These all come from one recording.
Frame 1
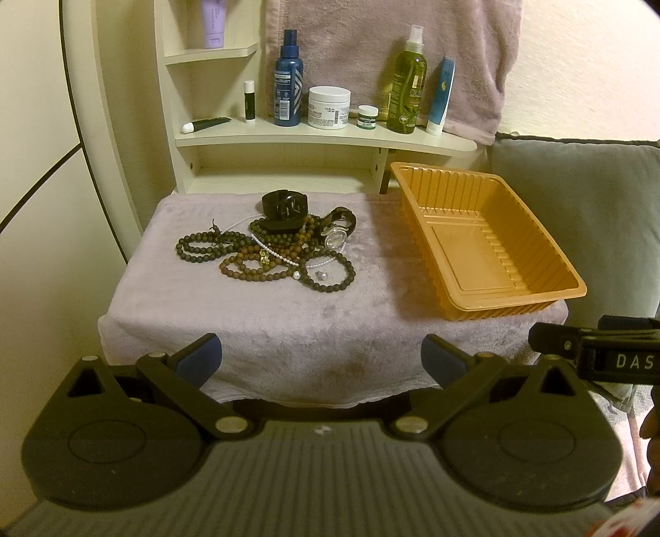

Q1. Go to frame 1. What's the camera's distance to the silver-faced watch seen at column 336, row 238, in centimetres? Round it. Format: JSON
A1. {"value_cm": 38}

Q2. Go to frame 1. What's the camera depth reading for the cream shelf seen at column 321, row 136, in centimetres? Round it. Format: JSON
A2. {"value_cm": 41}

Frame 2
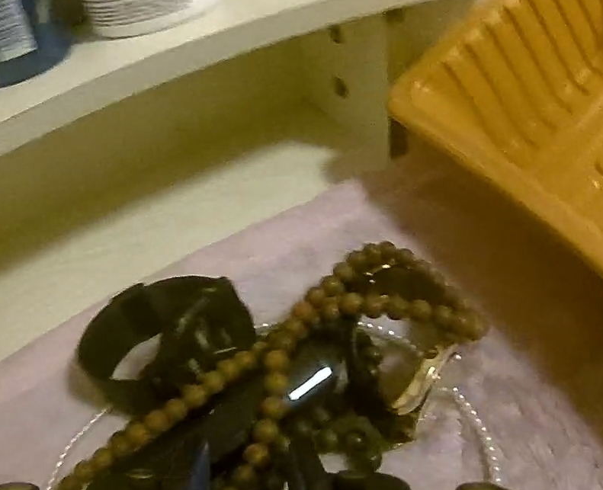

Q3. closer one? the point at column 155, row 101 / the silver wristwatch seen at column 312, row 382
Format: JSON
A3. {"value": "silver wristwatch seen at column 312, row 382"}

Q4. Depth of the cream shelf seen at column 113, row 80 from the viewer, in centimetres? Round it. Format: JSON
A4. {"value_cm": 20}

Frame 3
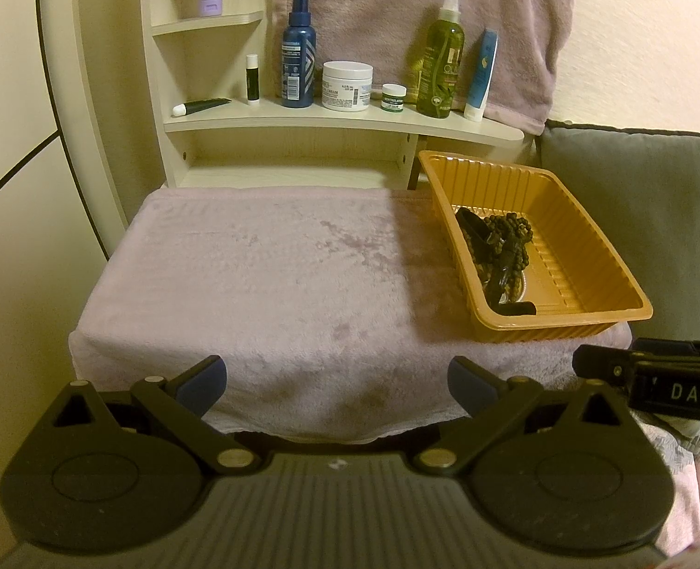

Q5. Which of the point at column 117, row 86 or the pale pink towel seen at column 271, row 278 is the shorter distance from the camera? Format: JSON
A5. {"value": "pale pink towel seen at column 271, row 278"}

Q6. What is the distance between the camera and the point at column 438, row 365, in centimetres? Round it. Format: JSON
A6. {"value_cm": 28}

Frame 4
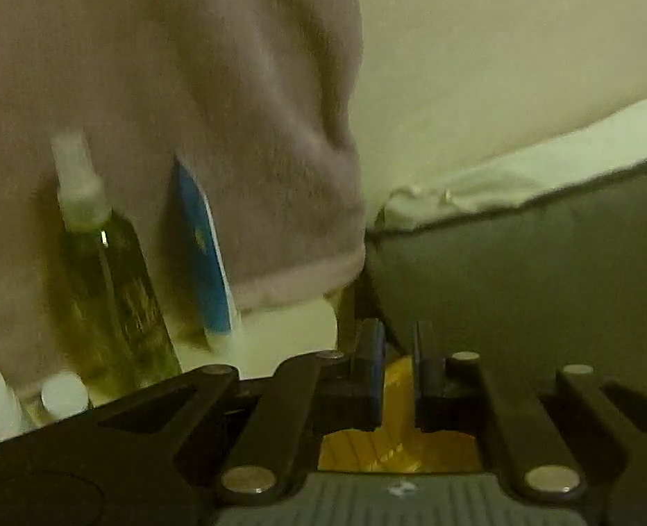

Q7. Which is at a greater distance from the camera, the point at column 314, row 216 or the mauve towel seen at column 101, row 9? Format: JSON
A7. {"value": "point at column 314, row 216"}

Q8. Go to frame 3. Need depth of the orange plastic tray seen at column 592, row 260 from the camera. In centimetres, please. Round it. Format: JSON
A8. {"value_cm": 33}

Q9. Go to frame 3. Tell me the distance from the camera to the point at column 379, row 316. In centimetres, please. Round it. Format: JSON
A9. {"value_cm": 30}

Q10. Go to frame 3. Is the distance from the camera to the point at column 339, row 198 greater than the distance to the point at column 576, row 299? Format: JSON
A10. {"value": true}

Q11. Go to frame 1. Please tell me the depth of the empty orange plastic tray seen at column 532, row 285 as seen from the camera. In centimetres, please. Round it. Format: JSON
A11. {"value_cm": 35}

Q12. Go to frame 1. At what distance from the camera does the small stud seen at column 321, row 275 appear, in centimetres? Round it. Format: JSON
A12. {"value_cm": 35}

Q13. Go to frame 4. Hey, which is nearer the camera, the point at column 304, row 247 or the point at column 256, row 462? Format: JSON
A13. {"value": "point at column 256, row 462"}

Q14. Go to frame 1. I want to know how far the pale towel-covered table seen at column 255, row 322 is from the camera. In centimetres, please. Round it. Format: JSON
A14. {"value_cm": 30}

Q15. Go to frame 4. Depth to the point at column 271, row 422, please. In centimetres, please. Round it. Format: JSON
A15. {"value_cm": 8}

